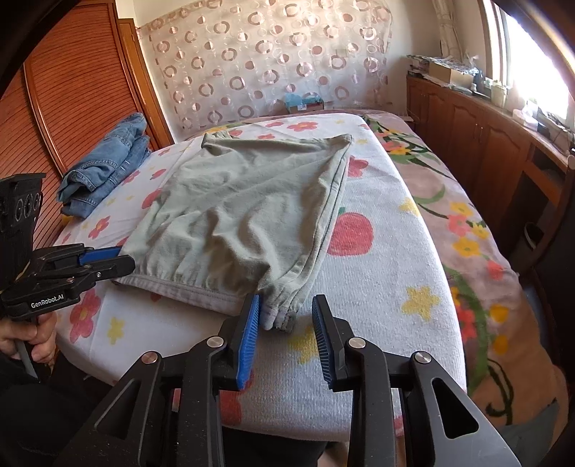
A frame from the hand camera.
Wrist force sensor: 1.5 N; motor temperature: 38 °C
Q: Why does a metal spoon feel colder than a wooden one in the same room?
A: Metal conducts heat away from your hand faster than wood does.
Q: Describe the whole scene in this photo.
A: A grayish-green garment is spread out on a bed with a floral cover, and a folded denim item lies to its left. Black gripper parts reach in from the left and the bottom of the view. A patterned curtain hangs behind the bed, and wooden cabinets stand along the right side near a bright window.
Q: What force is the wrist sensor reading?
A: 1.5 N
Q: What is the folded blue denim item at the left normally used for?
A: Wearing as clothing
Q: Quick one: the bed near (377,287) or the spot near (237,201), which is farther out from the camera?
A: spot near (237,201)
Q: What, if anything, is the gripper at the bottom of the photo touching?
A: It appears to be touching the near edge of a grayish-green piece of clothing.
